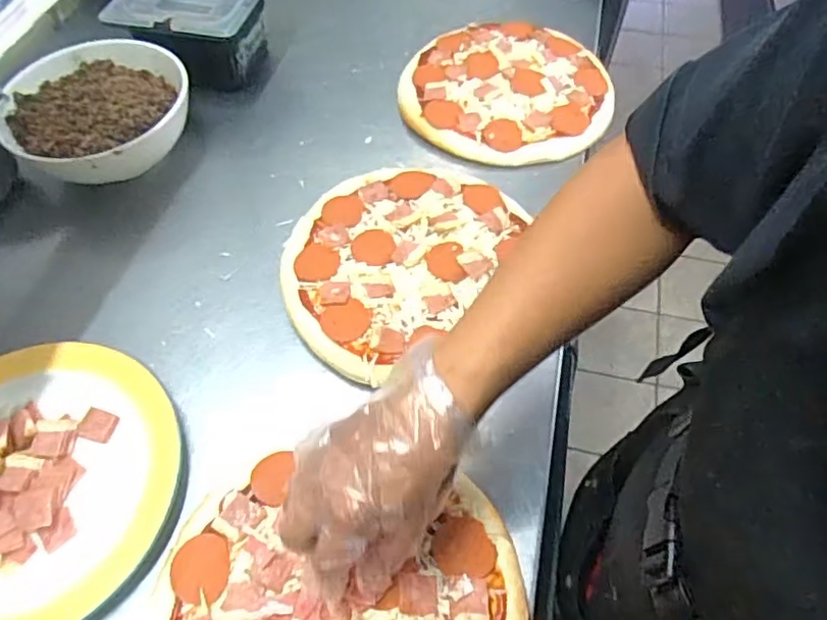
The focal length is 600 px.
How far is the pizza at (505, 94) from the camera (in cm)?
72.9
